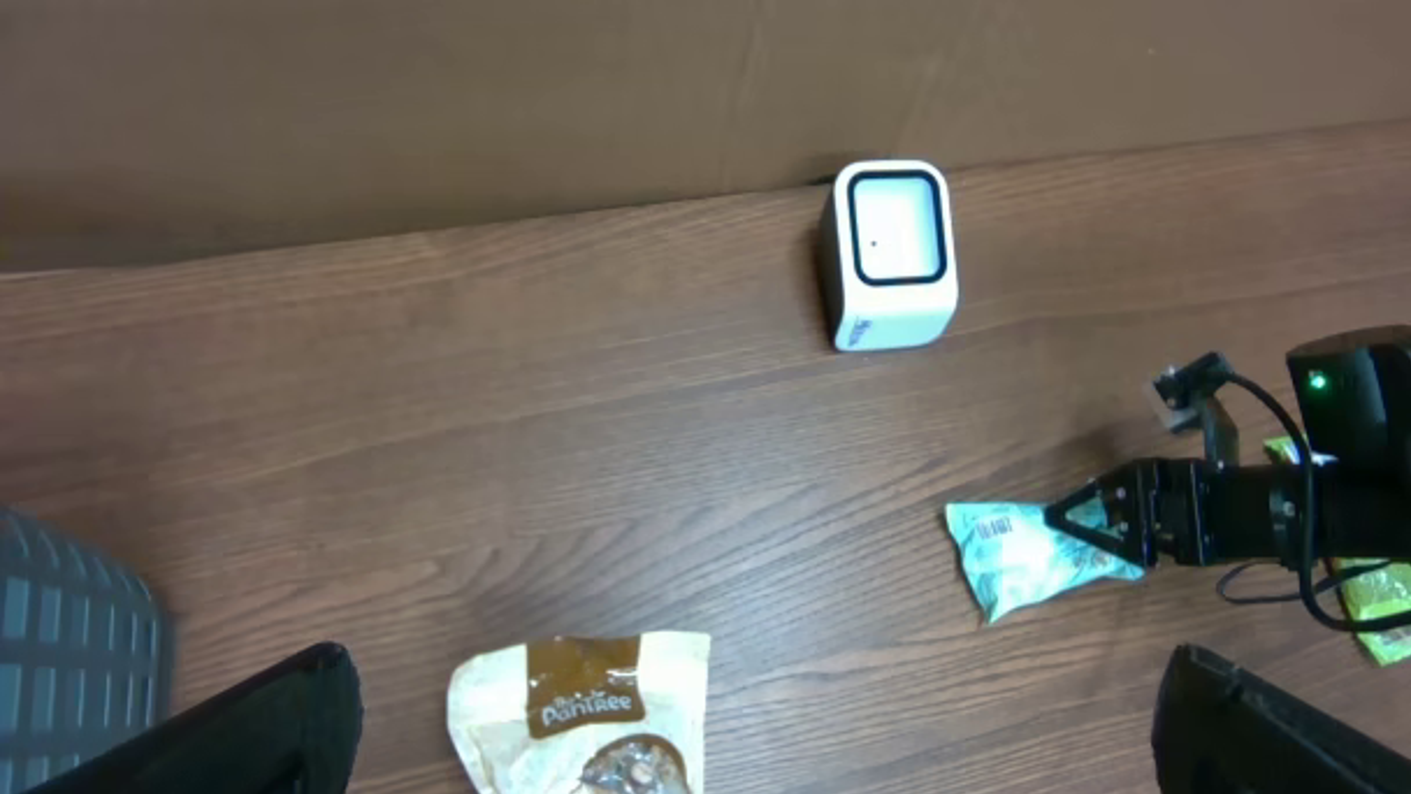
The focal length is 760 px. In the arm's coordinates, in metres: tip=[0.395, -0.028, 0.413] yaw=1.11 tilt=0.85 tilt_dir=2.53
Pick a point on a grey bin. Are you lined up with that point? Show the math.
Grey bin: at (84, 628)
Where the gripper would land if it went straight down: (637, 715)
Offset right in the picture ≈ -0.269 m
Offset up in the picture ≈ 0.035 m
Picture right, in the arm's axes = (cos(yaw), sin(yaw)) = (cos(1.11), sin(1.11)) = (0.445, 0.896)
Picture up, in the arm's axes = (-sin(yaw), cos(yaw)) = (-0.896, 0.445)
Move = offset right × picture right + offset up × picture up = -0.269 × (0.445, 0.896) + 0.035 × (-0.896, 0.445) = (-0.151, -0.225) m
Target = tip + move = (0.395, -0.028) + (-0.151, -0.225) = (0.244, -0.253) m
Length of the move = √((-0.151)² + (-0.225)²) = 0.271 m
Lined up (within 0.02 m)? 0.271 ≥ 0.02, so no
